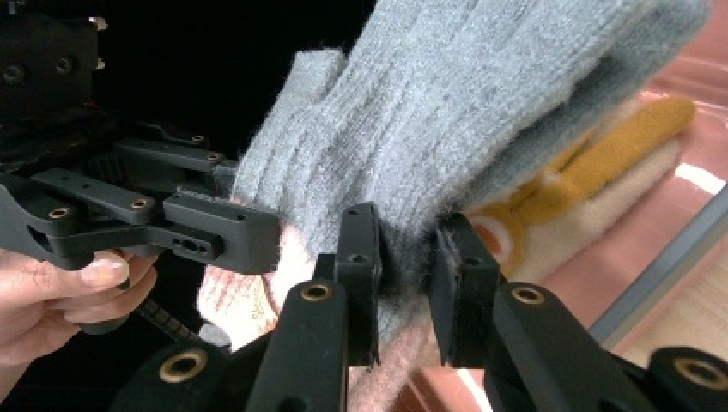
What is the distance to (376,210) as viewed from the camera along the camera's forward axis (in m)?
0.100

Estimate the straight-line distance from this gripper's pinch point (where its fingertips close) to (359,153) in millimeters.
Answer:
35

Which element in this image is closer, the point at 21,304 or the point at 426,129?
the point at 426,129

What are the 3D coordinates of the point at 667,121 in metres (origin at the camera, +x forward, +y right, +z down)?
(0.169, 0.138, -0.039)

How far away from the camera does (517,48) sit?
82mm

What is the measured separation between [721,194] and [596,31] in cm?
6.2

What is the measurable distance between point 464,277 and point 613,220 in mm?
148

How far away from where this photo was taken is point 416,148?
91mm

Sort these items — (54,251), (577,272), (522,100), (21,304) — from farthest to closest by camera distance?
(577,272), (21,304), (54,251), (522,100)

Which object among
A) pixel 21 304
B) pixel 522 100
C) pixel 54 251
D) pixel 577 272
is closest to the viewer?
pixel 522 100

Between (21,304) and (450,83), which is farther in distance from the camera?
(21,304)

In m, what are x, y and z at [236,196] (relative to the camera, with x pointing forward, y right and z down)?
(0.147, -0.050, -0.004)

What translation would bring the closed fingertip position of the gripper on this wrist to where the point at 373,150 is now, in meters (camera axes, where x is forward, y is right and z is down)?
(0.013, -0.005, -0.025)

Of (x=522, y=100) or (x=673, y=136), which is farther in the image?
(x=673, y=136)

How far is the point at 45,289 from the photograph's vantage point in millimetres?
151

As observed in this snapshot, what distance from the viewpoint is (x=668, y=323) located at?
0.162m

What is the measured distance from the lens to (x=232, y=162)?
162 mm

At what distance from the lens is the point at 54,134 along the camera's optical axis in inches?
5.98

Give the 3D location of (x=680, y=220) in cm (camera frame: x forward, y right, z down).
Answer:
(17.0, 14.6, 0.7)

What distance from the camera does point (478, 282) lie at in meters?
0.069

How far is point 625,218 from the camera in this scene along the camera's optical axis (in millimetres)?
185

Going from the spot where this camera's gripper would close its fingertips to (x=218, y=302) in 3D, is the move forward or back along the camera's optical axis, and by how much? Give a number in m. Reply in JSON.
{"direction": "forward", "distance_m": 0.036}

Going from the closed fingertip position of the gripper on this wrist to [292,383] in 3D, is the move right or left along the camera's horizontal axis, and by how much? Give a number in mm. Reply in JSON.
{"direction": "left", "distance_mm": 18}

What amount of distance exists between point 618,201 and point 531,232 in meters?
0.042

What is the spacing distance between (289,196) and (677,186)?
7.10 inches

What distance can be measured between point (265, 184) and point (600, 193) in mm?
154

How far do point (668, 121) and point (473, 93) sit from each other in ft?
0.465
